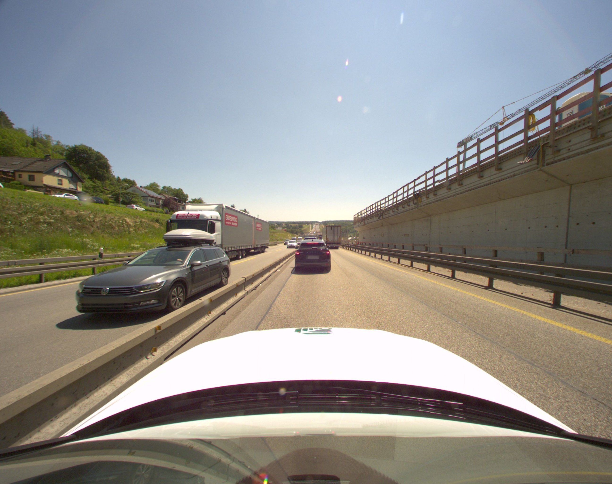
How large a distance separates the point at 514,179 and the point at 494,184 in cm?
104

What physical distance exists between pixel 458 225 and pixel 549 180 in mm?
6476

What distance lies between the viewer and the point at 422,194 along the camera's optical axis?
700 inches

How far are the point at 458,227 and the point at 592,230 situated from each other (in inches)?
288

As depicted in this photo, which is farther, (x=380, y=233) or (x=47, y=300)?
(x=380, y=233)

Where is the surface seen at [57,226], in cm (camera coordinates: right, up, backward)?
(-2535, 136, -2295)

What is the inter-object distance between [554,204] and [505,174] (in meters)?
2.08

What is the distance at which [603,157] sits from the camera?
687cm

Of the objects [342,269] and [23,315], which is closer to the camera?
[23,315]

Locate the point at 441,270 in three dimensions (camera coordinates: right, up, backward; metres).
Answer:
(6.35, -1.45, -11.11)

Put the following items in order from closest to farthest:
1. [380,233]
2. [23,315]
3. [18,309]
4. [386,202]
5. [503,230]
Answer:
[23,315] < [18,309] < [503,230] < [386,202] < [380,233]

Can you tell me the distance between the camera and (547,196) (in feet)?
30.6

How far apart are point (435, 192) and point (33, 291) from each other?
65.2 ft

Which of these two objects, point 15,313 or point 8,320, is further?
point 15,313

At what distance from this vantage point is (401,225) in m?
25.0

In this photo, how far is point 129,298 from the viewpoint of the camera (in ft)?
17.3

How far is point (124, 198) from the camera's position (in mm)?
71023

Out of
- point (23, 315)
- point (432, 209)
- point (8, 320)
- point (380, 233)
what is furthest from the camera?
point (380, 233)

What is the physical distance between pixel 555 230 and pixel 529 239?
1.17 m

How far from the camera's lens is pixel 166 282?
5323mm

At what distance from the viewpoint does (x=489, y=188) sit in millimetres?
11216

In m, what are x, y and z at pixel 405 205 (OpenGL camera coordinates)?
(8.77, 3.16, -21.07)

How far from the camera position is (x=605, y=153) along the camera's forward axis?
22.0 feet
